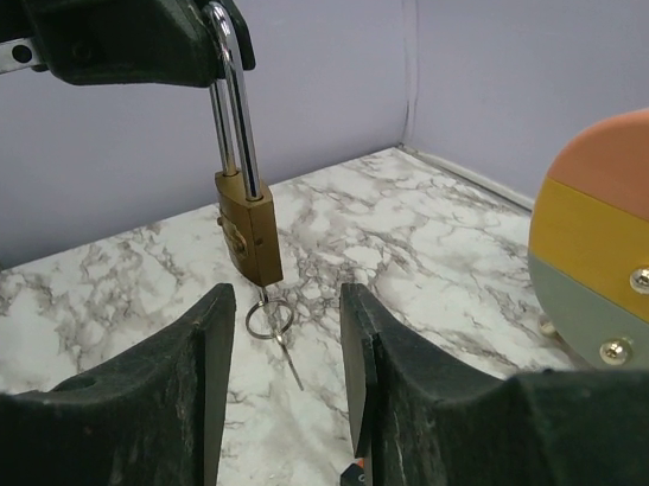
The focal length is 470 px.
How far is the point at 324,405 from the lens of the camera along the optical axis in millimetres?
437

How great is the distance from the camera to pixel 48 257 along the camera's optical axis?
0.674 metres

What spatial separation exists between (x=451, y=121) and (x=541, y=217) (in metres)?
0.434

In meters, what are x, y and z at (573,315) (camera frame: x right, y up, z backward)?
(0.226, -0.066, -0.430)

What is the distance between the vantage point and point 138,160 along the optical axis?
2.345 ft

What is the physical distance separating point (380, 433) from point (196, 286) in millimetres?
548

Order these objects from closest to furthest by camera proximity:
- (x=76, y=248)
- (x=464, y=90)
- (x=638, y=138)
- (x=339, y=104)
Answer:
(x=638, y=138), (x=76, y=248), (x=464, y=90), (x=339, y=104)

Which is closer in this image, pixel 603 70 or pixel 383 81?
pixel 603 70

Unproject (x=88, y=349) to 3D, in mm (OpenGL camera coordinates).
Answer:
(-265, -119, -514)

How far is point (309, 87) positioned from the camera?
0.798 metres

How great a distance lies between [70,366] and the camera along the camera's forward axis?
1.622ft

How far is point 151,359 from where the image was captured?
0.084 metres

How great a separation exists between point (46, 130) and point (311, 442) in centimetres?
55.0

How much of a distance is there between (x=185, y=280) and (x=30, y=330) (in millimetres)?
190

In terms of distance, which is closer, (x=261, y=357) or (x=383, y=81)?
(x=261, y=357)

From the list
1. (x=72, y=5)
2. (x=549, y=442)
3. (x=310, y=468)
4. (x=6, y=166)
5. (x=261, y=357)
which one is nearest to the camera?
(x=549, y=442)

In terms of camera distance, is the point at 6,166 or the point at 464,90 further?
the point at 464,90

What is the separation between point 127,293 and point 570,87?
2.068 feet

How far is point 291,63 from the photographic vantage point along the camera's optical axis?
2.503ft

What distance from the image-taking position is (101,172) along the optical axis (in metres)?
0.696

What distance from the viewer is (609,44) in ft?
1.786

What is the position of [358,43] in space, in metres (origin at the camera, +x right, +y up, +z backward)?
(0.060, 0.348, -0.805)

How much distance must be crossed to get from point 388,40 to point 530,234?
529 millimetres
